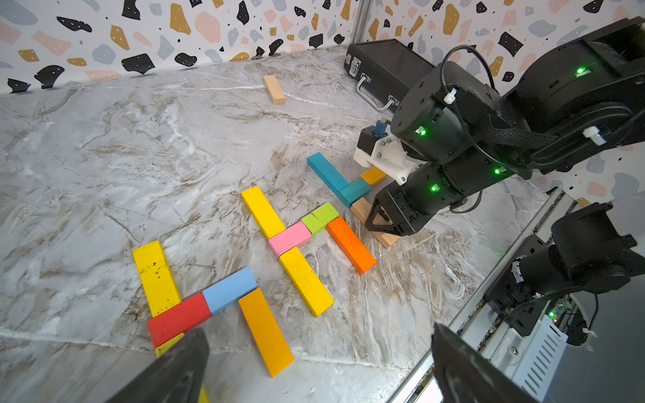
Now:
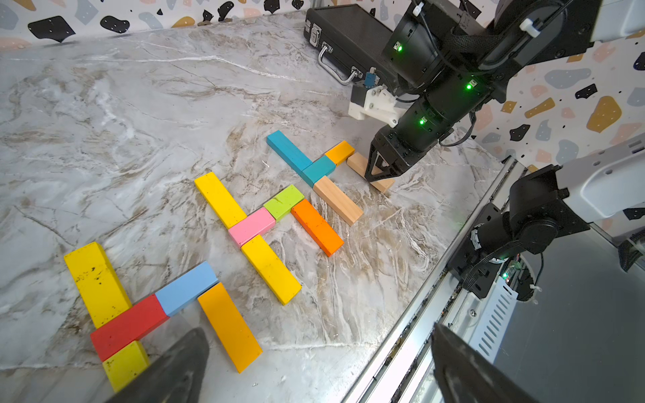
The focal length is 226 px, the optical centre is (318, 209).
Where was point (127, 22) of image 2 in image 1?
[195, 58]
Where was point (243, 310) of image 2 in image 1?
[277, 317]
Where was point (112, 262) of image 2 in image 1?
[168, 259]
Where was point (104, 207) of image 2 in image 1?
[166, 211]
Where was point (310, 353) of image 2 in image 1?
[339, 369]
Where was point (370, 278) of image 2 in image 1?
[401, 301]
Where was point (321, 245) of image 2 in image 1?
[354, 262]
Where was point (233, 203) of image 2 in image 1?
[274, 215]
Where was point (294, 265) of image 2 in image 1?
[327, 279]
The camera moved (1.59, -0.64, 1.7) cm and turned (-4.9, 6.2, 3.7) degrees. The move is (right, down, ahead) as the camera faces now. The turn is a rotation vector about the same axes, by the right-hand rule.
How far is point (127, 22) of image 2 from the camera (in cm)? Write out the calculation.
Same point in image 1: (195, 58)
Lens distortion: small, but non-square pixels can throw off triangulation
Estimated depth ≈ 47.4 cm
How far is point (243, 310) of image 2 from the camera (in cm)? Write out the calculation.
Same point in image 1: (277, 317)
Lens distortion: small, but non-square pixels can throw off triangulation
Estimated depth ≈ 27.6 cm
